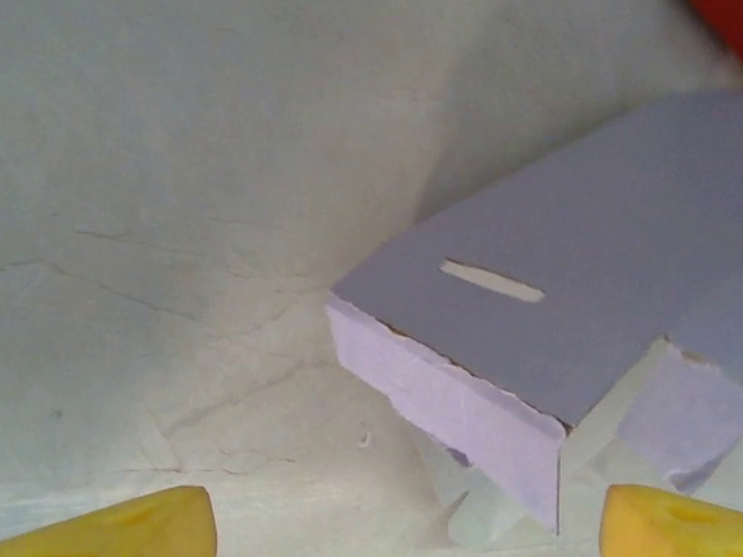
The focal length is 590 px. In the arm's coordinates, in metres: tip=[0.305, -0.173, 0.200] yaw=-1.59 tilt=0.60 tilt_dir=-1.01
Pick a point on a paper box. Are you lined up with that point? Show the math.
Paper box: at (608, 277)
Spot straight below the gripper: (190, 327)
Gap right in the picture ≈ 0.099 m
Gap up in the picture ≈ 0.027 m
Picture right, in the arm's axes = (cos(yaw), sin(yaw)) = (cos(-1.59), sin(-1.59)) = (-0.019, -1.000)
Picture up, in the arm's axes = (-sin(yaw), cos(yaw)) = (1.000, -0.019)
Move = gap right × picture right + gap up × picture up = 0.099 × (-0.019, -1.000) + 0.027 × (1.000, -0.019) = (0.025, -0.100) m
Goal = tip + move = (0.305, -0.173) + (0.025, -0.100) = (0.330, -0.273) m
Distance to move = √(0.025² + (-0.100)²) = 0.103 m
Lined up (within 0.02 m)? 0.103 ≥ 0.02, so no
